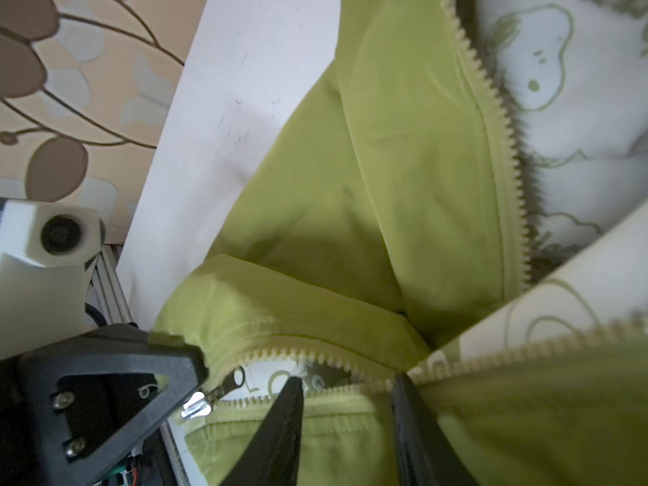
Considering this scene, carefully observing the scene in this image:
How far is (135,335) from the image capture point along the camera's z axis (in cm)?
15.7

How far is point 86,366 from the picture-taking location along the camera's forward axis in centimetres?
14.2

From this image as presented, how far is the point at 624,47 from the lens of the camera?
6.5 cm

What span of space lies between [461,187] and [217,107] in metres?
0.30

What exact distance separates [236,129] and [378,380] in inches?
10.57

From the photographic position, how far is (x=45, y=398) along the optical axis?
14.4 cm

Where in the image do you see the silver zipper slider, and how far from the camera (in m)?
(197,406), 0.141 m

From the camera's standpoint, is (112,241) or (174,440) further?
(112,241)

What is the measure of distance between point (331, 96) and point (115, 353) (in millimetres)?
176

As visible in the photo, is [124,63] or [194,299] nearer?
[194,299]

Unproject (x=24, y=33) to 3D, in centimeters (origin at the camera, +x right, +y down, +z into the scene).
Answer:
(-34.8, -23.0, 34.9)

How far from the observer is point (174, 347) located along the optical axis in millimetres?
142

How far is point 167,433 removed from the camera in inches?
12.49

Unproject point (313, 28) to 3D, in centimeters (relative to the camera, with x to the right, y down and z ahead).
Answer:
(-0.8, -17.1, 22.9)

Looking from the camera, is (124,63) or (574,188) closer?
(574,188)

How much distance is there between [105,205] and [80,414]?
1.438ft

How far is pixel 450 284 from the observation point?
0.12 meters

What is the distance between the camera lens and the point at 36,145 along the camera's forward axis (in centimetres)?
40.4
